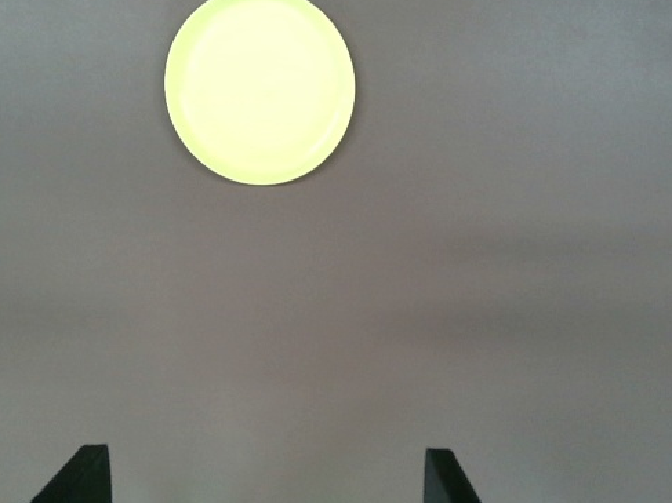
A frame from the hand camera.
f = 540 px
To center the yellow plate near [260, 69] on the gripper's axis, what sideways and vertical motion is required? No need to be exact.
You'd move 3 centimetres to the left and 21 centimetres up.
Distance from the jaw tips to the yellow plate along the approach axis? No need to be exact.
About 39 centimetres.
